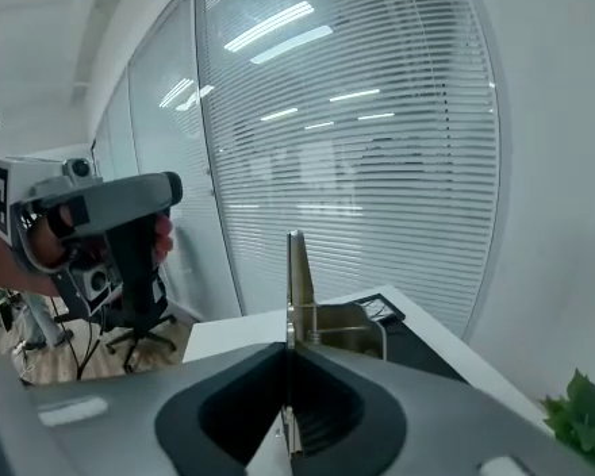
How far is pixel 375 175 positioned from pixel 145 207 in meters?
0.647

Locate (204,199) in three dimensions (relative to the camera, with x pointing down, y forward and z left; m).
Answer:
(-0.226, 1.112, 0.538)

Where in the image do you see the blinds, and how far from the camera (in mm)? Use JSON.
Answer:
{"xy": [382, 179], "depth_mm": 620}

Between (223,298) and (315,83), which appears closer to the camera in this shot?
(315,83)

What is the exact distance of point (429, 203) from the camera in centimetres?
57.5

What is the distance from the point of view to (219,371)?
6.8 centimetres

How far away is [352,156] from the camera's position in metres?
0.643

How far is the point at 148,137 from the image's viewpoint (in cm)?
131.0

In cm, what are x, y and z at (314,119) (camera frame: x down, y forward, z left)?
(-41.6, 66.0, -6.2)

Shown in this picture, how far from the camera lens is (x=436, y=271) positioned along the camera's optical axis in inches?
24.04

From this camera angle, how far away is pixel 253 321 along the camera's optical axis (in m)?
0.577

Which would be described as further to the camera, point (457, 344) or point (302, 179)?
point (302, 179)

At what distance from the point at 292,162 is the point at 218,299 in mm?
1156

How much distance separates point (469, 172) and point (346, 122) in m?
0.410

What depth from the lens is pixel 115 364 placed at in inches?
54.68

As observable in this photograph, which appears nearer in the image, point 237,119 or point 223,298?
point 237,119

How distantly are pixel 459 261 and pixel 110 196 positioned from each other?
80.5cm

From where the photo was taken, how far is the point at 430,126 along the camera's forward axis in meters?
0.502
